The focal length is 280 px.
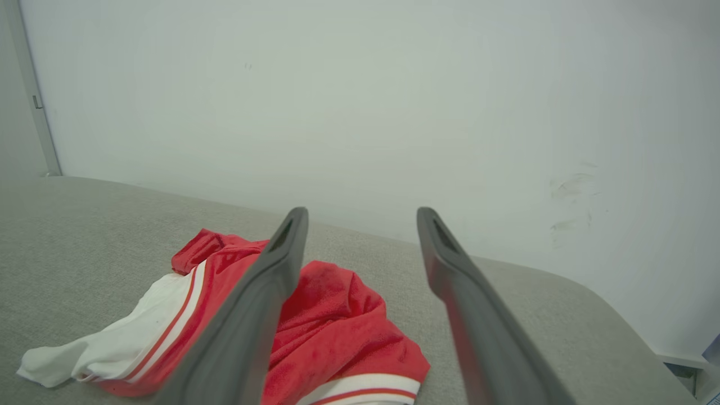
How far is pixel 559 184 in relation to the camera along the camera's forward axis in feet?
1.88

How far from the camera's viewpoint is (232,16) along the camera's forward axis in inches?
22.41

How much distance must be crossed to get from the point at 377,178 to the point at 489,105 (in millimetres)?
274

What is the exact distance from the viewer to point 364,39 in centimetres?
54.5

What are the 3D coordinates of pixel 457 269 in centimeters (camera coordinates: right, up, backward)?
(2.8, -1.9, -7.7)

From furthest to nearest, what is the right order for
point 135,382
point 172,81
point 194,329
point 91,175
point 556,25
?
point 91,175 → point 172,81 → point 556,25 → point 194,329 → point 135,382

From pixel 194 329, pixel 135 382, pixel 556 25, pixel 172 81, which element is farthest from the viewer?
pixel 172 81

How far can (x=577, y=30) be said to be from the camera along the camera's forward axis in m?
0.48

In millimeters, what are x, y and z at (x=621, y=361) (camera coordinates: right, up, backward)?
(297, -182, -291)

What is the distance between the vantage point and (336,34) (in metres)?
0.55

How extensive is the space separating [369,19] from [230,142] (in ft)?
1.36

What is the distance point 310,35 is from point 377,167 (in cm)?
30.6

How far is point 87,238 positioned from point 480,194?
2.230 ft

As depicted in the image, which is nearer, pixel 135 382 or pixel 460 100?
pixel 135 382

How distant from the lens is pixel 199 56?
60.7 centimetres

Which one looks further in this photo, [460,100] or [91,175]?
[91,175]

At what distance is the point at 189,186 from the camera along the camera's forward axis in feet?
2.37

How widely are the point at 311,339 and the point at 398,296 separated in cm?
14.9

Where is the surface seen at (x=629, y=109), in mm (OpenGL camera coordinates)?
(530, 176, -510)

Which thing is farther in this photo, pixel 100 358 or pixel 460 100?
pixel 460 100

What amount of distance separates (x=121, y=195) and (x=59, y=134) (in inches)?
20.88

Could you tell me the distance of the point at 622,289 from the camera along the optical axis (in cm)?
62.3

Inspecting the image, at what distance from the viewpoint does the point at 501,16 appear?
498 mm
